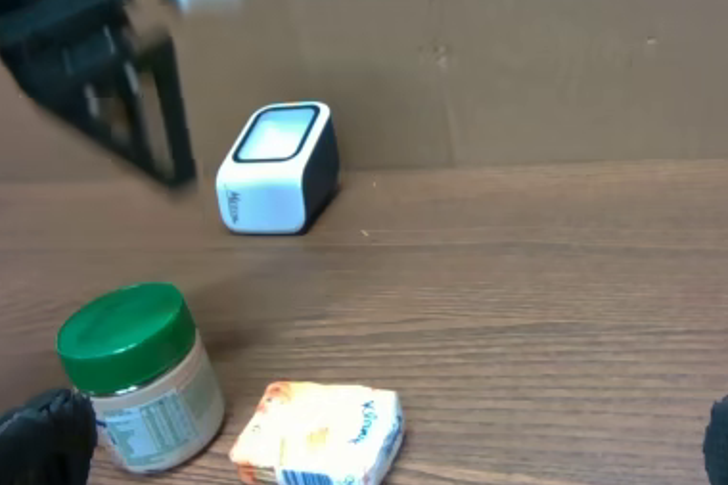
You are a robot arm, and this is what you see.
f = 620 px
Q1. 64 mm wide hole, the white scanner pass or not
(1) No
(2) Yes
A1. 1

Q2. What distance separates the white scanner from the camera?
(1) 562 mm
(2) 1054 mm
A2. 1

